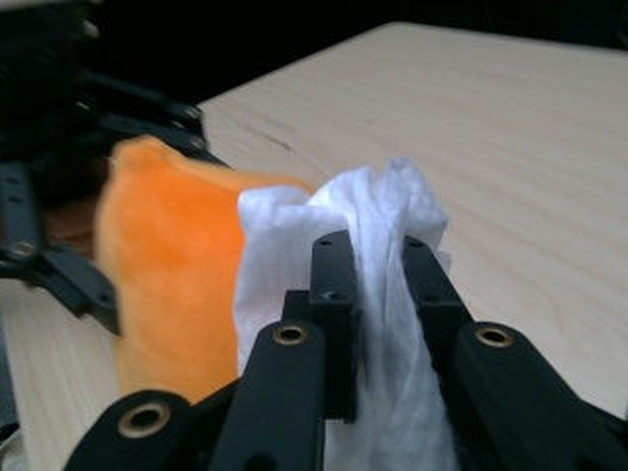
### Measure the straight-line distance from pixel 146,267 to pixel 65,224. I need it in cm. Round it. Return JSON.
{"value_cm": 11}

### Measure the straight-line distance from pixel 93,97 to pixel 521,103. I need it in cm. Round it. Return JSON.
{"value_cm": 36}

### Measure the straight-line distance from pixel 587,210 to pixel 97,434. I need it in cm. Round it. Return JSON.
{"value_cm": 30}

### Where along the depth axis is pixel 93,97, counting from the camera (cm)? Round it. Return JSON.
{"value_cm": 20}

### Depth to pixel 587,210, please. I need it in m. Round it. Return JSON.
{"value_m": 0.27}

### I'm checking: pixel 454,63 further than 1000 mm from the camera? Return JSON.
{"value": false}

